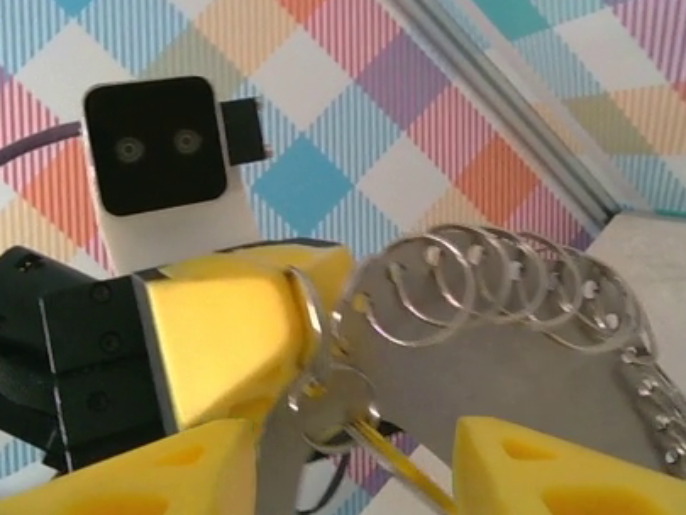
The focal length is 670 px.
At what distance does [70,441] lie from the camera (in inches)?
7.29

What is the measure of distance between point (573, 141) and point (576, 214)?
4.41 inches

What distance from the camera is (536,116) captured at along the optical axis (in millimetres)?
796

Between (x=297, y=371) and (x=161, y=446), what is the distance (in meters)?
0.052

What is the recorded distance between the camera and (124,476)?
2.97 inches

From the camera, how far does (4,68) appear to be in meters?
0.679

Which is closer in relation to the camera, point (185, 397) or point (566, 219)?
point (185, 397)

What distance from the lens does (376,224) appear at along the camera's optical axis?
0.800 metres

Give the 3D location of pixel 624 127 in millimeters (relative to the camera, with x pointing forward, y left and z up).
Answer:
(679, -291, 134)

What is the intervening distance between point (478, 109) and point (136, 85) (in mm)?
661

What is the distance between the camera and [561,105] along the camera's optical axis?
73.9 centimetres

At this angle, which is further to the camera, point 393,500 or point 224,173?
point 393,500

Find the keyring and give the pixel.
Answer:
[337,410]

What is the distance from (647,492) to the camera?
70 mm

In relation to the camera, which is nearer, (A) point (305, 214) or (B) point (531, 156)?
(A) point (305, 214)

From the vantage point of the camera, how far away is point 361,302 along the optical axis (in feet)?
0.466

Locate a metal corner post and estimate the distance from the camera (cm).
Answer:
(485,82), 78.3 cm

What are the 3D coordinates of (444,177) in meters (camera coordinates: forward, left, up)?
(0.812, -0.125, 0.099)

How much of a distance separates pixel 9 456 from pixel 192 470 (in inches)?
29.12
